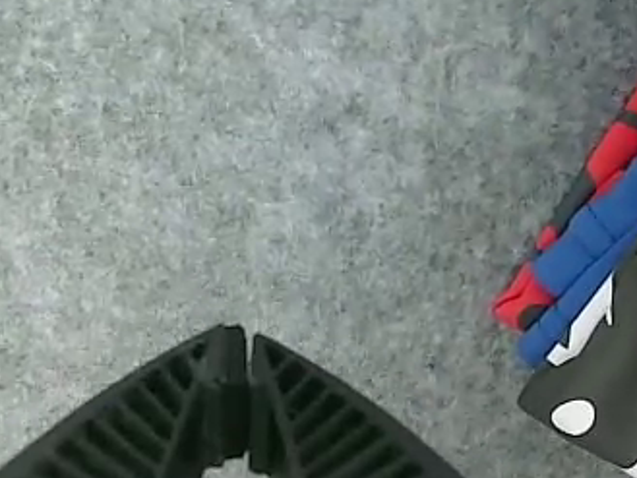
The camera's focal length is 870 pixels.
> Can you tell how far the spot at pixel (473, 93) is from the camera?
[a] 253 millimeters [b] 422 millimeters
a
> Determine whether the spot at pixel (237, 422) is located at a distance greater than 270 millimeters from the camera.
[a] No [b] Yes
a
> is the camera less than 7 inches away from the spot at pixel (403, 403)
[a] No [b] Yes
a
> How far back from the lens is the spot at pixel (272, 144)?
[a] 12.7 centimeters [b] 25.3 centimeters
b
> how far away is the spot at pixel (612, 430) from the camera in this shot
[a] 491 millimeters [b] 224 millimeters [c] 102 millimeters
b
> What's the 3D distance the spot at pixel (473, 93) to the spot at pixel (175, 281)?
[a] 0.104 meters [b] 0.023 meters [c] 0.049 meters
a
